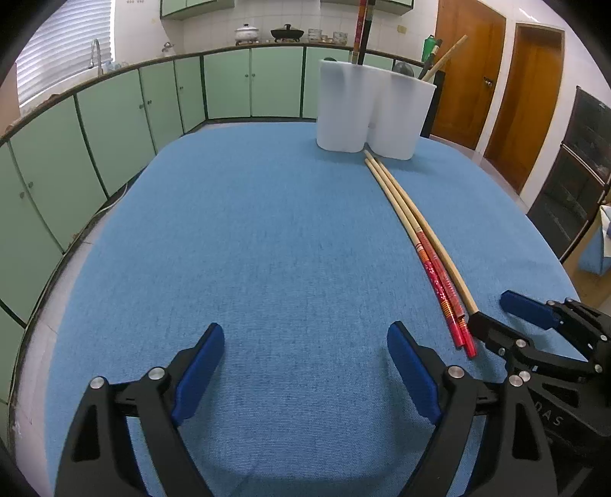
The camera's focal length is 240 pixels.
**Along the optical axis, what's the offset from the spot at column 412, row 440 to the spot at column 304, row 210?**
Roughly 4.4 inches farther from the camera.

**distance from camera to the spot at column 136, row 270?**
About 5.7 inches.

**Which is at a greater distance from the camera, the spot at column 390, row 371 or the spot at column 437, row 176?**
That's the spot at column 437, row 176.

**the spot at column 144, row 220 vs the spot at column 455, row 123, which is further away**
The spot at column 455, row 123 lies farther out.

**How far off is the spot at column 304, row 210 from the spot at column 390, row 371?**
Around 5.6 inches, point to point.

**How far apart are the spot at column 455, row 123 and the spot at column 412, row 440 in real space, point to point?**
Somewhere around 119.3 inches.

